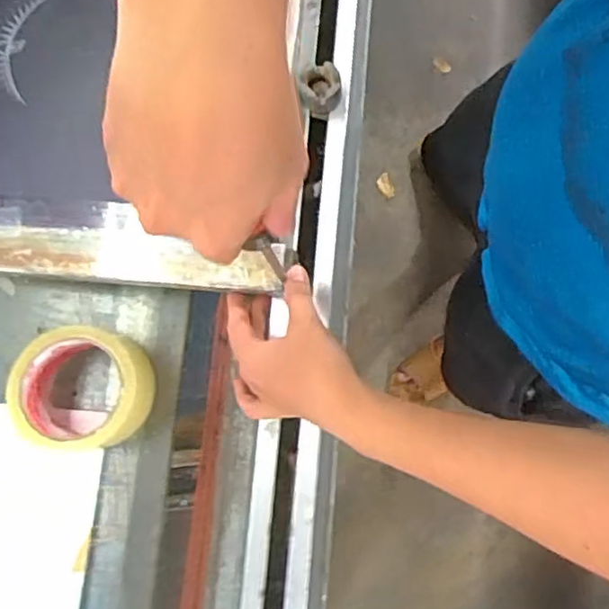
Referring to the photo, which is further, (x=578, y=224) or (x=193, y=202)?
(x=578, y=224)

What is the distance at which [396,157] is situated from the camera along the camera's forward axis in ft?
4.330

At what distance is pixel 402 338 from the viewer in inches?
51.02

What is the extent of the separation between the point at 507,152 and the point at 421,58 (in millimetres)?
1065

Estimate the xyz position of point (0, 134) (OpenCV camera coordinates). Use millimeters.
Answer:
(-257, -147, 559)

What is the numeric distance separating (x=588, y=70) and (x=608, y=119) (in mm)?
30

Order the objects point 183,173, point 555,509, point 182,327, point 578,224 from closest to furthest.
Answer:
point 183,173
point 578,224
point 555,509
point 182,327

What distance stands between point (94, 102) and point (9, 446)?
302 millimetres

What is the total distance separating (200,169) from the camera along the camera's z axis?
0.247 metres

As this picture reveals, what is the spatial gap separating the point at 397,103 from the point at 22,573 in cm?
109.8

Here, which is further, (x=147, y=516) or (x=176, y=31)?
(x=147, y=516)

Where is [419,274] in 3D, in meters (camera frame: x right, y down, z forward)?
(0.246, -0.065, 1.300)

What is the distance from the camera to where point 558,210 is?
0.992 ft

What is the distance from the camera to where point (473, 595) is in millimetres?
1244

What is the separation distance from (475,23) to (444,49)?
0.087 meters

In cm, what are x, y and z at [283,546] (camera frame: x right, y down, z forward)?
(-1.4, 19.2, 51.4)

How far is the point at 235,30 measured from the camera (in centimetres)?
21.2

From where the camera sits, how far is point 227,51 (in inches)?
8.56

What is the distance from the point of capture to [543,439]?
371mm

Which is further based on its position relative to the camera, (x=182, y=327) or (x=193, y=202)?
(x=182, y=327)

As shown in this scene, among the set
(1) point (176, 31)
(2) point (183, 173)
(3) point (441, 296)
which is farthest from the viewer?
(3) point (441, 296)

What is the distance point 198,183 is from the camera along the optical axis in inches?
9.86

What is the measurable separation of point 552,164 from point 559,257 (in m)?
0.051
